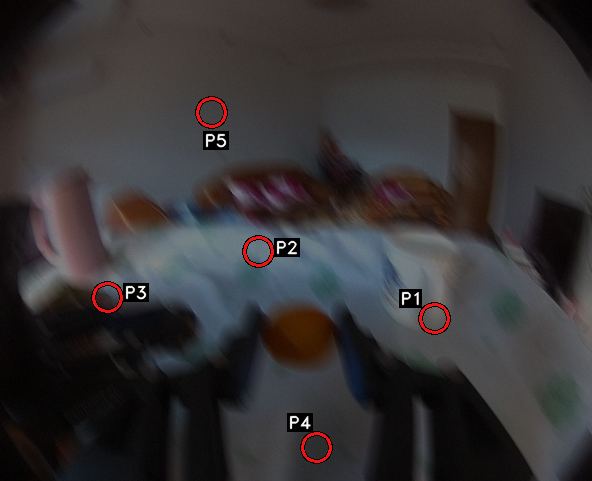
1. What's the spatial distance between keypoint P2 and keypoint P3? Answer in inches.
10.0 inches.
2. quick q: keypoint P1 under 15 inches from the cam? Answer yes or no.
Yes.
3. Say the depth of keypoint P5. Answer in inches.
93.9 inches.
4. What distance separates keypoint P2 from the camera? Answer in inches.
14.9 inches.
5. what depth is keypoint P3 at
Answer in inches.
8.8 inches.
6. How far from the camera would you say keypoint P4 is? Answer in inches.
4.7 inches.
